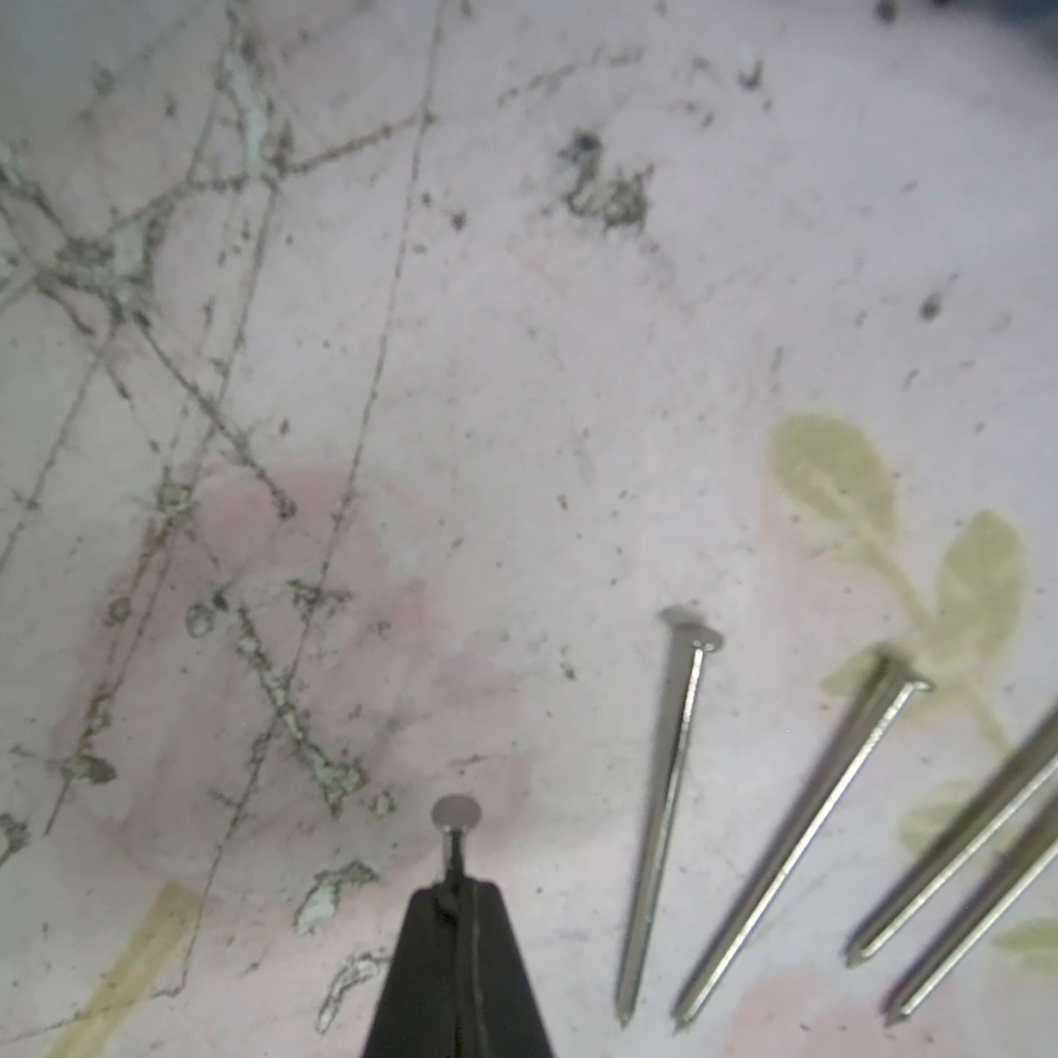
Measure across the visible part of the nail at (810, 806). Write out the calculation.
Physical span ~ 6.0 cm
Edge pixels: (702, 958), (910, 668)
Span in pixels = sqrt((910 - 702)**2 + (958 - 668)**2) = 357 px
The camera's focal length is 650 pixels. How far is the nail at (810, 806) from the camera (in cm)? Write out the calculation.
Depth = focal length * physical span / span in pixels = 650 * 6.0 / 357 = 10.9 cm
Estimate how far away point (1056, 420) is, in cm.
9.3
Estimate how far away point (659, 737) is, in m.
0.105
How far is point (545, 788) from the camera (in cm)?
10.7
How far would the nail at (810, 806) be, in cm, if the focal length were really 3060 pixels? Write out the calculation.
Depth = focal length * physical span / span in pixels = 3060 * 6.0 / 357 = 51.4 cm
